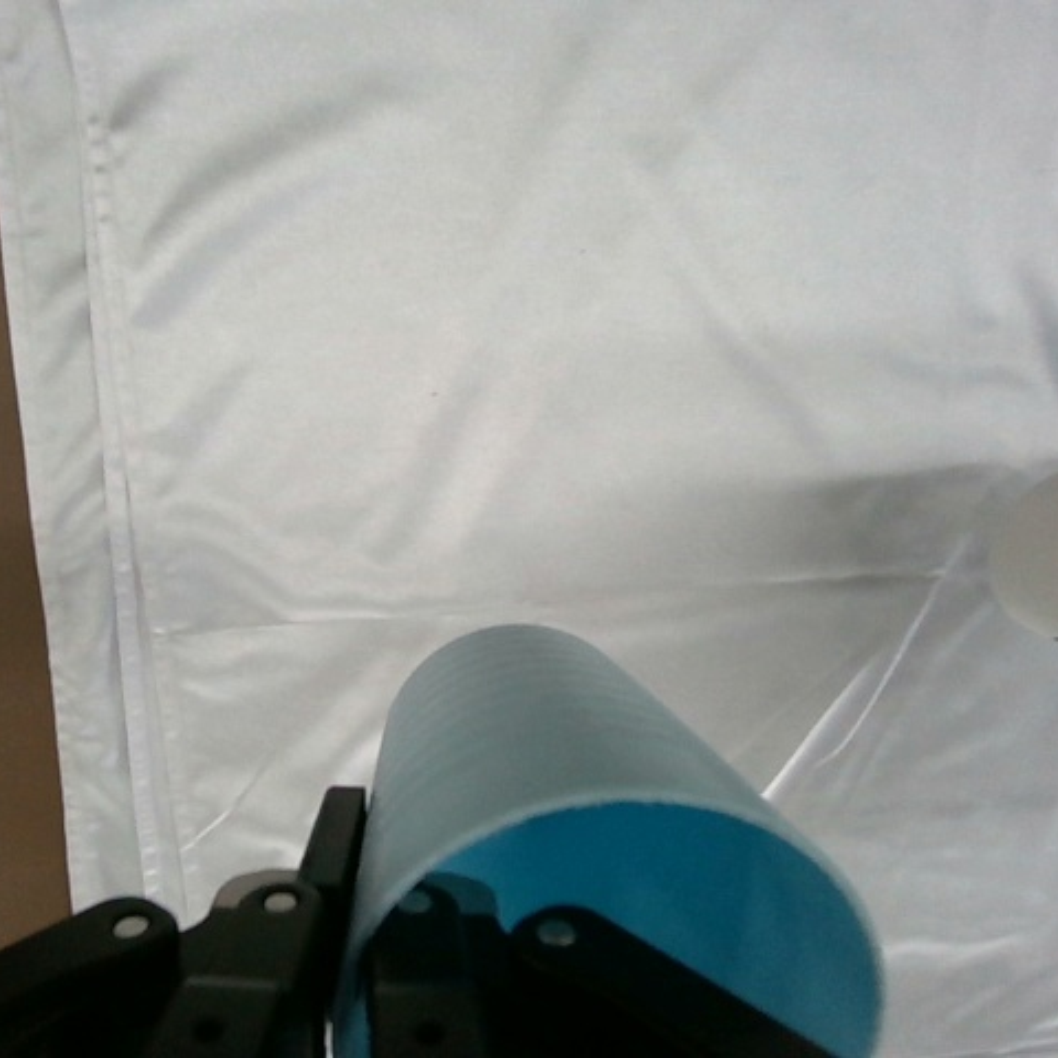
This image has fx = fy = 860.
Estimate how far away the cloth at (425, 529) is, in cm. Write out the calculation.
True size ≈ 52.3 cm
Opposite edges: (36, 529), (986, 529)
Size in pixels = 986 - 36 = 950 px
Depth = focal length * true size / size in pixels = 860 * 52.3 / 950 = 47.3 cm
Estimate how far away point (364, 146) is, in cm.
40.9
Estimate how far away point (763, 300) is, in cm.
43.8
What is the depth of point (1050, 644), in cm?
49.9
